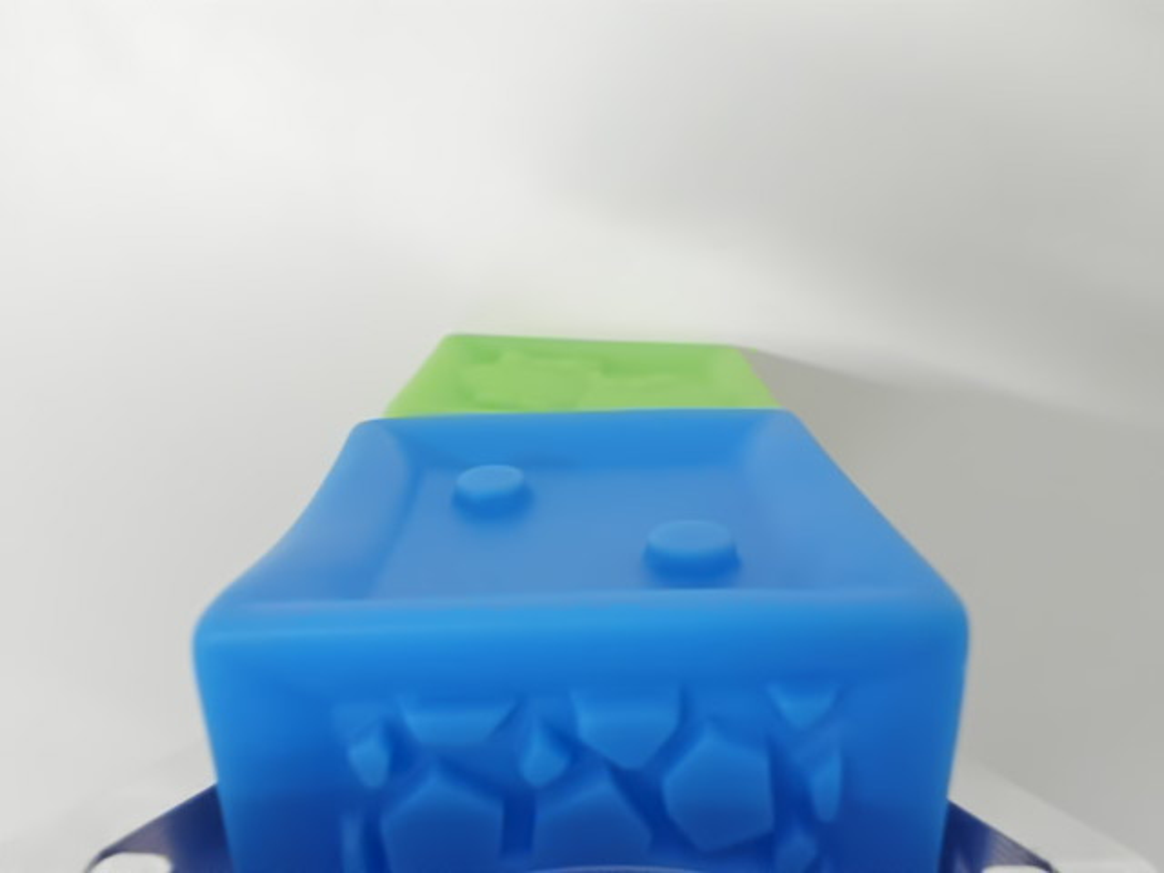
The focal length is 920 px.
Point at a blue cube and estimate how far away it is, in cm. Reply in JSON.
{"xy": [551, 641], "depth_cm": 6.7}
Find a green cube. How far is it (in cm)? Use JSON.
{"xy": [475, 373], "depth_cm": 14.1}
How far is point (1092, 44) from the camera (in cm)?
15.1
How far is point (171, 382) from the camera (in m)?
0.167
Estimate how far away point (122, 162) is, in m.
0.156
